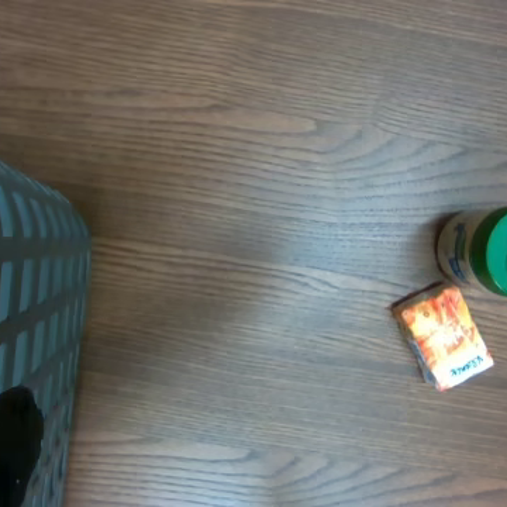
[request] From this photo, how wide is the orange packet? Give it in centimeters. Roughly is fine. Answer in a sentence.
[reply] The real-world width of the orange packet is close to 5 cm.
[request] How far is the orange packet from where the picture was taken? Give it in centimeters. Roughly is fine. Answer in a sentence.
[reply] The range from the camera to the orange packet is 36 cm.
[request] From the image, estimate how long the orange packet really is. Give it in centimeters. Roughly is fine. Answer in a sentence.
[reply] The span of the orange packet along its longest direction is 8 cm.
